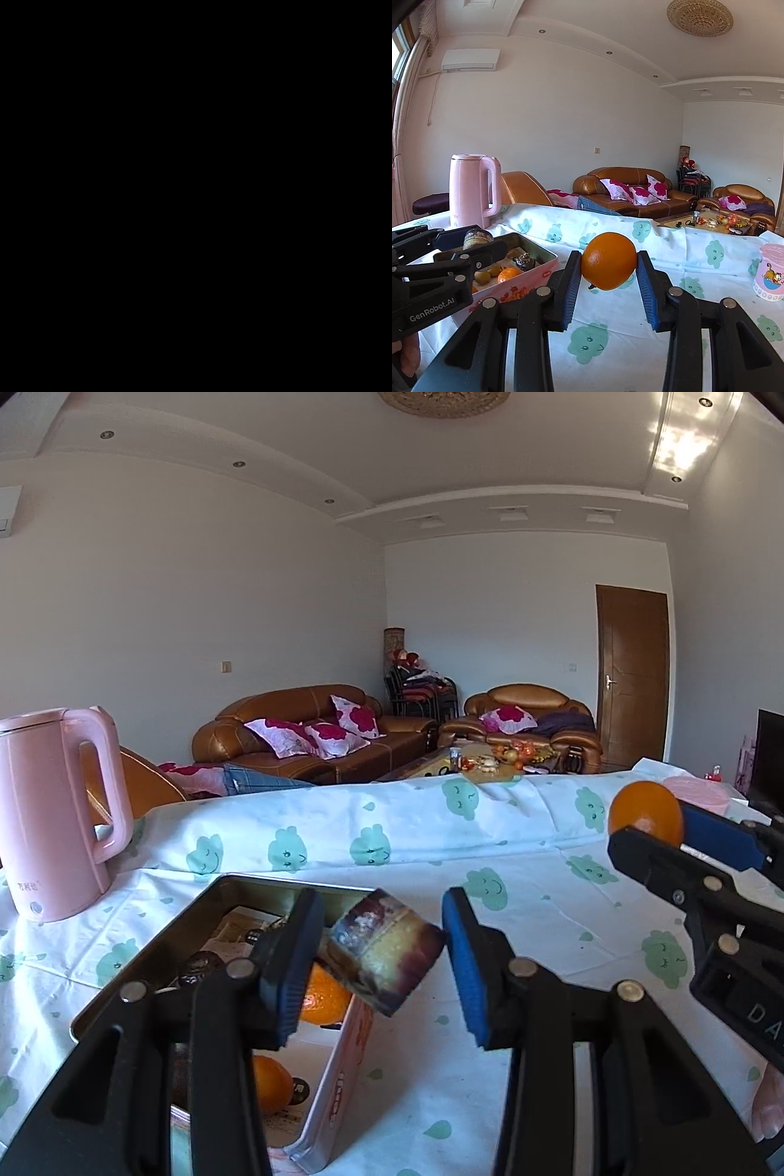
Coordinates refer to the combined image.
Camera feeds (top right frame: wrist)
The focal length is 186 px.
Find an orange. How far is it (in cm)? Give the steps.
Position in the image: (609, 261)
Edges: (591, 284), (626, 237)
Apparent size = sqrt((626 - 591)^2 + (284 - 237)^2) = 59 px
True size: about 3.6 cm
Depth = focal length * true size / apparent size = 186 * 3.6 / 59 = 11.3 cm
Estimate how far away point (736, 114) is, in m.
3.00
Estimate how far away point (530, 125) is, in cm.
208.2
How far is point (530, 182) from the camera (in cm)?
125.9
